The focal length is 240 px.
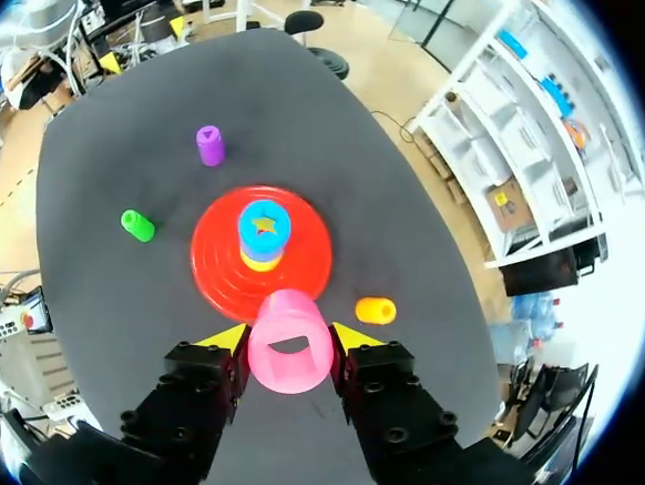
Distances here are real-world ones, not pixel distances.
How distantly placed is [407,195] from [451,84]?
1.215m

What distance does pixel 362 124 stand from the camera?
0.373 m

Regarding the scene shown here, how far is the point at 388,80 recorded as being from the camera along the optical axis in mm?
1598

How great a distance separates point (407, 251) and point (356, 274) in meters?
0.091

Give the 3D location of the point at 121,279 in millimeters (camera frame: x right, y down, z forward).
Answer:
(-263, 49, 222)

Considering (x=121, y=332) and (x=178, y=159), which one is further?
(x=178, y=159)

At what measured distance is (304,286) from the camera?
0.856 ft

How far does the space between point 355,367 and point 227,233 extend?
223 mm

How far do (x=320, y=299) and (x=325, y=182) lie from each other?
0.160 meters

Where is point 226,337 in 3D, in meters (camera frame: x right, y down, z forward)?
(-0.042, 0.043, 0.092)

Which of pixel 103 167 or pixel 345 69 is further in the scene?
pixel 345 69

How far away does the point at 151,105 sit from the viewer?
0.286 meters

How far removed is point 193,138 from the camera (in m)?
0.293

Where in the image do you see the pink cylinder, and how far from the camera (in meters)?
(285, 359), 0.100 meters

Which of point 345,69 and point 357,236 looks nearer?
point 357,236

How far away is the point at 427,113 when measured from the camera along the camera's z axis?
4.143 feet

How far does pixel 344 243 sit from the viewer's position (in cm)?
31.2

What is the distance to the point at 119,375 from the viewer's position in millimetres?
187
